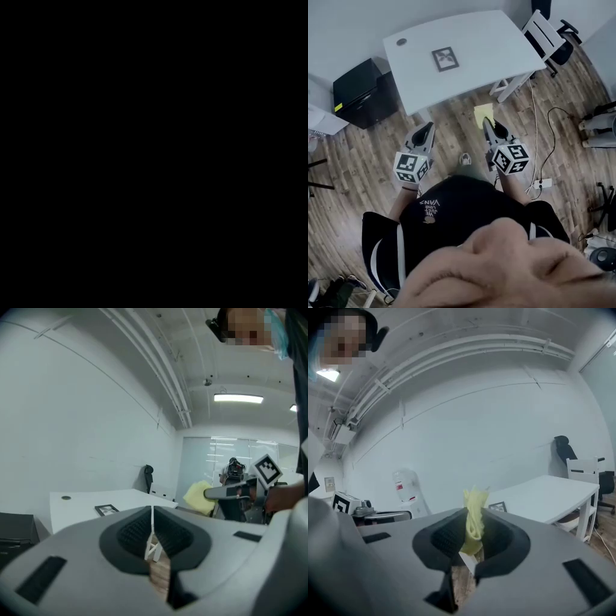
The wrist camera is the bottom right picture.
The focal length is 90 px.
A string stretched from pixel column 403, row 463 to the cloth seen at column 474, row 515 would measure 167.3 cm.
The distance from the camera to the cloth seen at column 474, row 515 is 9.4 cm.
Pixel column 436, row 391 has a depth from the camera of 135.4 cm.
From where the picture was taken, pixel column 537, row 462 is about 94.0 cm away.
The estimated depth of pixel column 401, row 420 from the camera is 148.0 cm.
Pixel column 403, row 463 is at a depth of 144.1 cm.
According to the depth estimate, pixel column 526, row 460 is 98.3 cm from the camera.
